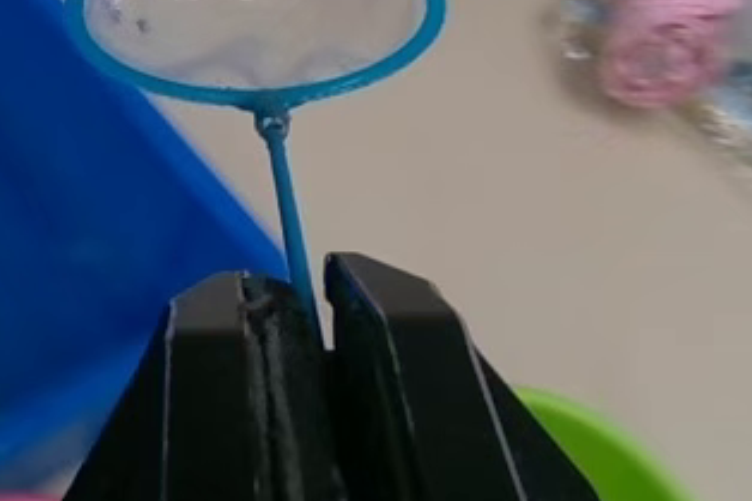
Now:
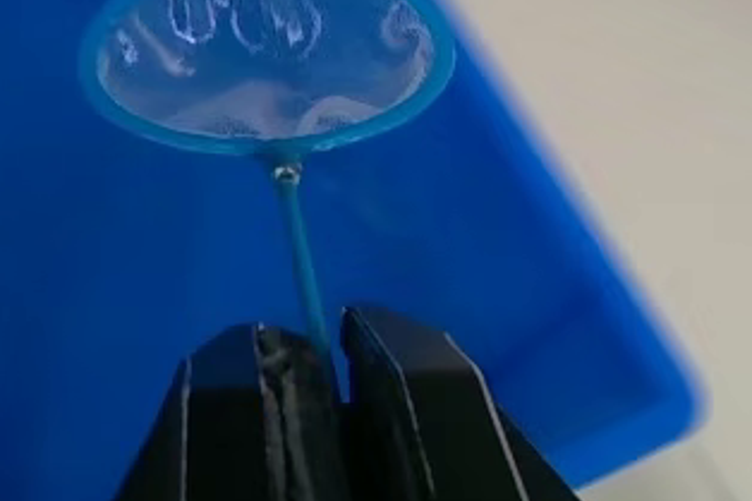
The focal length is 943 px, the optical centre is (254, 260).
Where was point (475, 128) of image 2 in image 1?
[105, 96]
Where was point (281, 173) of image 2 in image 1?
moved
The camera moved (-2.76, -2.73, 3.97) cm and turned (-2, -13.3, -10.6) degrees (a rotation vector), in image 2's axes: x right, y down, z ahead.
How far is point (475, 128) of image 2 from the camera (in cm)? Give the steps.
Match in image 1: (105, 96)
Lens distortion: small
With the camera's turn undone = (105, 96) rotated by (2, 13.3, 10.6) degrees = (360, 59)
Shift in x = 360 − 475 = -115 px
Pixels from centre = 360 − 254 = 106 px
Depth = (focal length × move right − pixels from centre × move ahead) / shift = (943 × (-2.76) − 106 × 3.97) / (-115) = (-2602.68 − 420.82) / (-115) = -3023.5 / (-115) = 26.3 cm
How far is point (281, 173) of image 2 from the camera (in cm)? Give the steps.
Match in image 1: it moved, so can't triangulate
Estimated depth ≈ 19.5 cm
